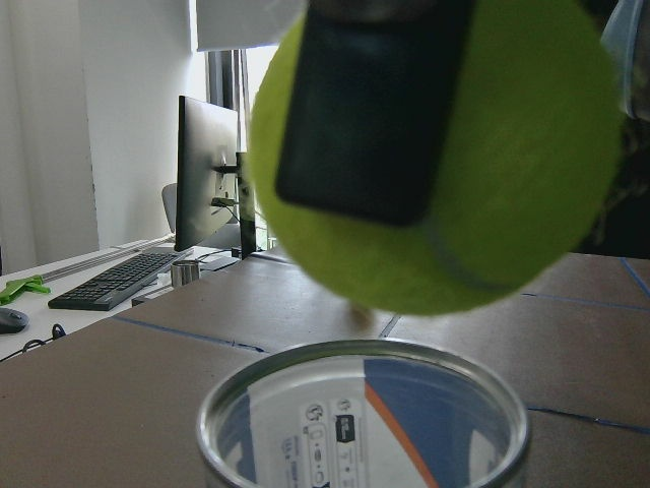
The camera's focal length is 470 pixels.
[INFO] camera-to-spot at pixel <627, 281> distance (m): 0.95
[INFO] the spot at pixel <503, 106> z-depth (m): 0.12
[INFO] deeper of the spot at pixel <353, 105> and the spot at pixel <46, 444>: spot at pixel <46, 444>
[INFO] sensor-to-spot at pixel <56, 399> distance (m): 0.49
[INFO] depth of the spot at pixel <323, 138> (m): 0.11
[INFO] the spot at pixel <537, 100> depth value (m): 0.12
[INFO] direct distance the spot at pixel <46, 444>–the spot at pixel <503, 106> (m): 0.47
